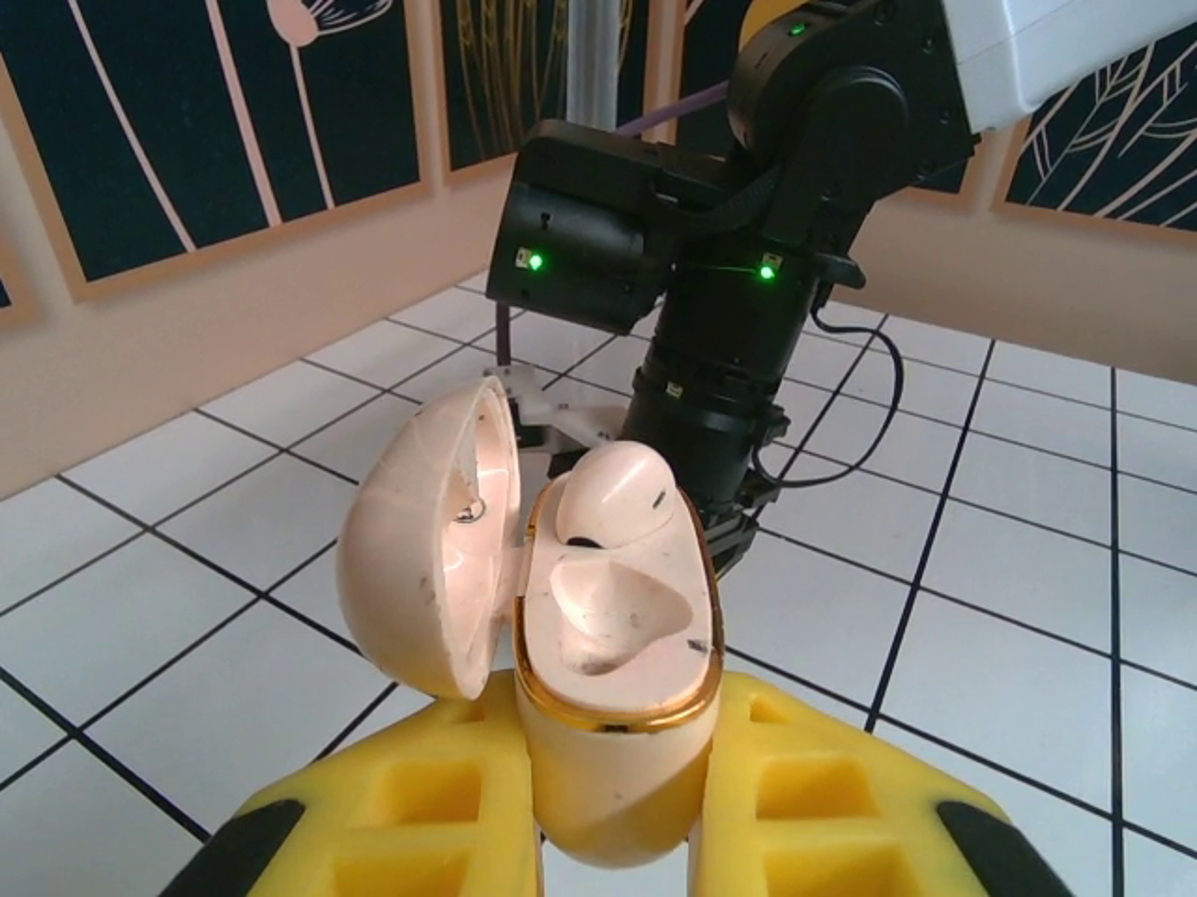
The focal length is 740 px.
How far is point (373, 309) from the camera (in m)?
0.677
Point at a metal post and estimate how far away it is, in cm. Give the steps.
Pixel: (591, 56)
Endpoints: (568, 63), (618, 65)
Apparent size = sqrt((618 - 568)^2 + (65 - 63)^2) = 50 px
Real size ≈ 5.7 cm
Depth = focal length * real size / apparent size = 740 * 5.7 / 50 = 84.4 cm
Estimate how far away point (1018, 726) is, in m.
0.342
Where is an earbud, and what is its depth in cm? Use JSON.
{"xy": [621, 490], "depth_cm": 9.0}
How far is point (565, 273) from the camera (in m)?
0.267
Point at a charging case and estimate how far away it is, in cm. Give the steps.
Pixel: (618, 626)
Endpoints: (393, 442), (705, 751)
Apparent size = sqrt((705 - 393)^2 + (751 - 442)^2) = 439 px
Real size ≈ 4.5 cm
Depth = focal length * real size / apparent size = 740 * 4.5 / 439 = 7.6 cm
